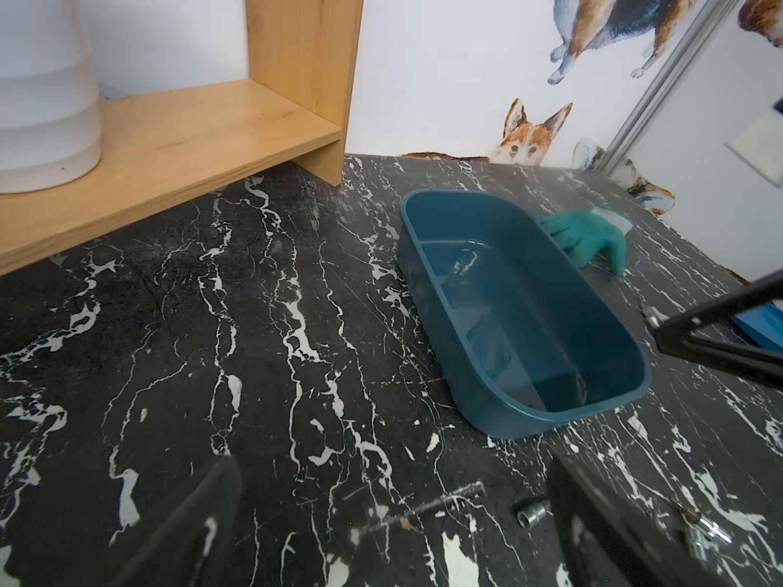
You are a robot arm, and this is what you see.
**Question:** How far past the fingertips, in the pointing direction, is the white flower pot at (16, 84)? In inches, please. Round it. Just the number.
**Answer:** 5

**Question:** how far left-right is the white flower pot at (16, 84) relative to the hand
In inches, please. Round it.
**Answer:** 8 to the left

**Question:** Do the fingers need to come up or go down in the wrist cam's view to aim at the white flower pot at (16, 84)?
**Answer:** up

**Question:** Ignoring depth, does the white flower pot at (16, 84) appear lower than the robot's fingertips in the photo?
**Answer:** no

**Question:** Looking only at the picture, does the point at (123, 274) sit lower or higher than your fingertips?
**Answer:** higher

